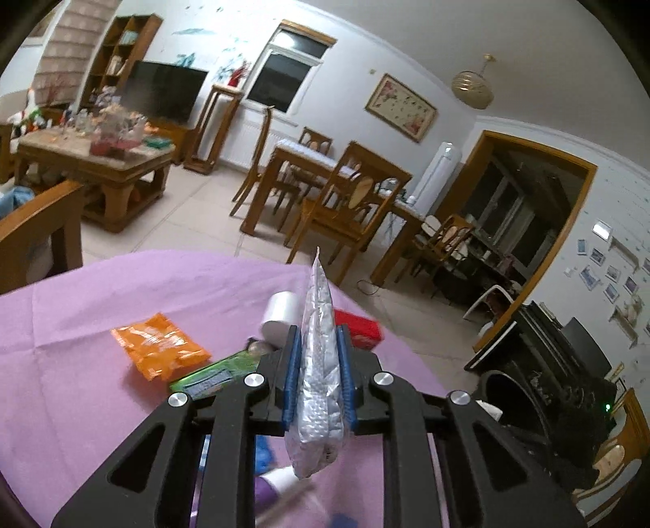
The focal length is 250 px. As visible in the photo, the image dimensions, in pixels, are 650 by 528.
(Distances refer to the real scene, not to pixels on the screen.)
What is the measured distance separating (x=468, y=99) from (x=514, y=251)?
12.235 ft

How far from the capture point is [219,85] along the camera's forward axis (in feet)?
7.096

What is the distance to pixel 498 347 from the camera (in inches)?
69.36

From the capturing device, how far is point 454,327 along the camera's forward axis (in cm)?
249.1

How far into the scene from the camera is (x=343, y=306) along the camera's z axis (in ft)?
1.232

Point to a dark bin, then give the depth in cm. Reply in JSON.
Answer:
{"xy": [512, 400], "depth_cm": 41.3}

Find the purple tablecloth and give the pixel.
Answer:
(102, 309)

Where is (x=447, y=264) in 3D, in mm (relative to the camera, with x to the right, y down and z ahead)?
(1561, -97, 2795)

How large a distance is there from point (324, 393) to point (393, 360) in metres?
0.281

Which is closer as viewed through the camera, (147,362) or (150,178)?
(147,362)

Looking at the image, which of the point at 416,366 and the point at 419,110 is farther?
the point at 419,110

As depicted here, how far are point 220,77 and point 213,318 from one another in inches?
141.27

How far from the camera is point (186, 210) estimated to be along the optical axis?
72.83 inches

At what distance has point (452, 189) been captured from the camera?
341.9cm

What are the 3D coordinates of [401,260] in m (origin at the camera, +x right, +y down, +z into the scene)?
(1.101, -0.150, 3.251)

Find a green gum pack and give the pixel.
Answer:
(215, 374)

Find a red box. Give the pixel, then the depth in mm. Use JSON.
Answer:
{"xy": [360, 327], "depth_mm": 267}

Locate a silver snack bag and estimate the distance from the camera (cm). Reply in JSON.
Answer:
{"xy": [318, 366], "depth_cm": 8.2}

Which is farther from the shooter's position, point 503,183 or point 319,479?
point 503,183

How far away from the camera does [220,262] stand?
1.047ft

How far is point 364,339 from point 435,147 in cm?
408.9

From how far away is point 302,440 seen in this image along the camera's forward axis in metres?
0.064

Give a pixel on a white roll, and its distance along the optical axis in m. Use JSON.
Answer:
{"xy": [282, 315], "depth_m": 0.254}
